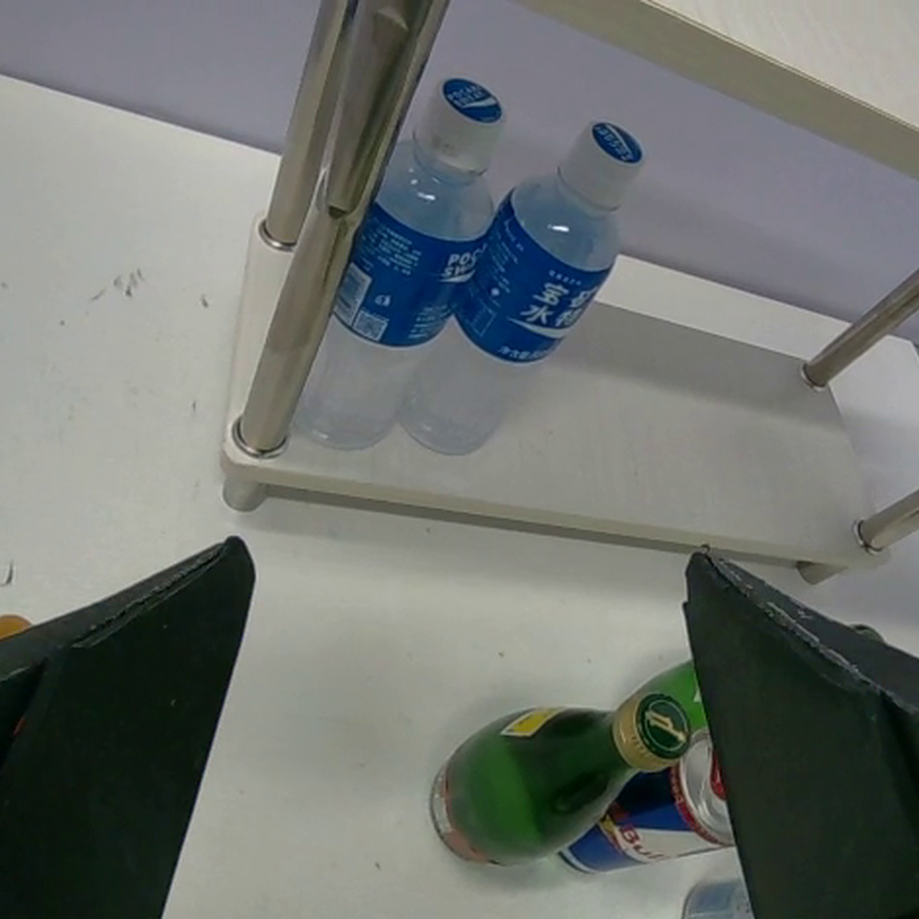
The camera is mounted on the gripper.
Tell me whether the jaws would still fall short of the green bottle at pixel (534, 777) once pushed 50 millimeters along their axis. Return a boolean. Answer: false
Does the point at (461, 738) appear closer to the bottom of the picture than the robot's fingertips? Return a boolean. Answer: true
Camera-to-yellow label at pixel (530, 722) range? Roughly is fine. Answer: 356 millimeters
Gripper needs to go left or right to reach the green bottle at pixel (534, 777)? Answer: right
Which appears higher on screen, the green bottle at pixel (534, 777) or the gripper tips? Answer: the gripper tips
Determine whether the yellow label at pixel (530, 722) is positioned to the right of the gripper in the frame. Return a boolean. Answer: true
